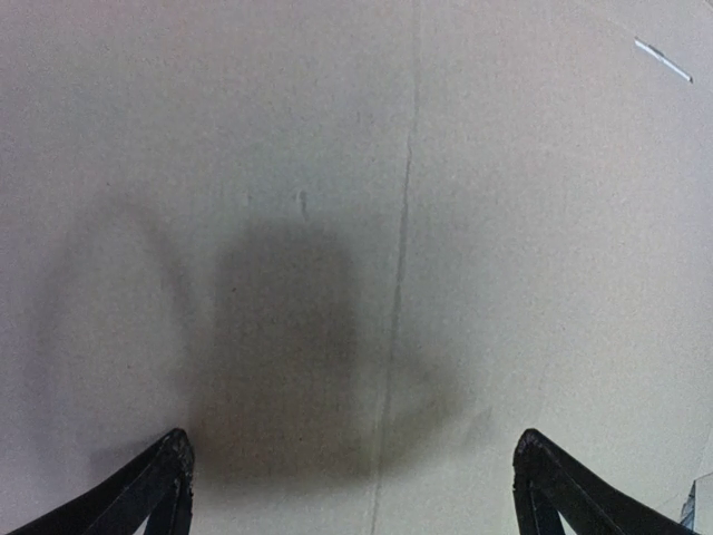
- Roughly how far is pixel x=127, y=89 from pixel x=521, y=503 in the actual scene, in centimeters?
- 16.2 cm
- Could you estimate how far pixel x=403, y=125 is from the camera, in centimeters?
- 10.6 cm
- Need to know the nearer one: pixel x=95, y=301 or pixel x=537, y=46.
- Pixel x=95, y=301
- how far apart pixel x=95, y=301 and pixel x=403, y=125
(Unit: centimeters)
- 10.2 cm
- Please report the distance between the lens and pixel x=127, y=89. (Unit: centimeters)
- 8.9 cm
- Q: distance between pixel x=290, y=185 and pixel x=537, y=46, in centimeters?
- 10.7 cm
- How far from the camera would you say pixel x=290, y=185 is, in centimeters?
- 10.0 cm
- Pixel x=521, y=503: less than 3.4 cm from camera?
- No
